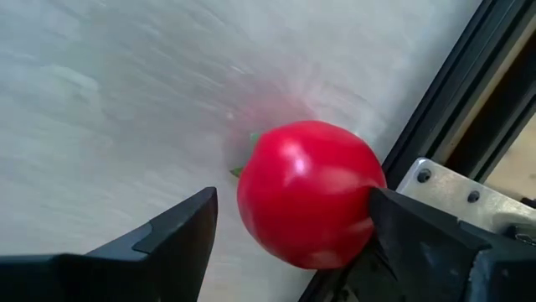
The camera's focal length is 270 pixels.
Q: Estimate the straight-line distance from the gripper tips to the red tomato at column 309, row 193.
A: The fingertips are 0.5 cm from the red tomato at column 309, row 193.
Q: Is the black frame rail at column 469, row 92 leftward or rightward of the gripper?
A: That's right.
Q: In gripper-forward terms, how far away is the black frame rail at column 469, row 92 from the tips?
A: 7.4 cm forward.
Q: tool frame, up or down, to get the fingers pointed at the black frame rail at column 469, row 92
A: In the end effector's frame, the vertical direction toward the black frame rail at column 469, row 92 is up.
